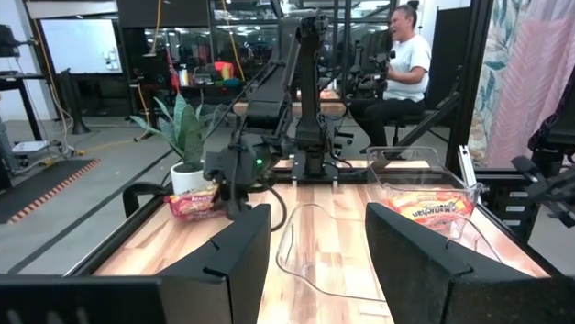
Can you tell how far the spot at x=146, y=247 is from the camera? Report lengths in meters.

I'd say 0.568m.

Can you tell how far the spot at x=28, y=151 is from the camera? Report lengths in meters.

I'd say 3.506m.

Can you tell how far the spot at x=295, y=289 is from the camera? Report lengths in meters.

I'd say 0.459m.

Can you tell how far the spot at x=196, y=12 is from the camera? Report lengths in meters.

I'd say 4.187m.

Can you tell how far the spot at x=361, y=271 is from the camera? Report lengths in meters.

I'd say 0.497m.

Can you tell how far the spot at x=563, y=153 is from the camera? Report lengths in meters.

I'd say 0.765m.

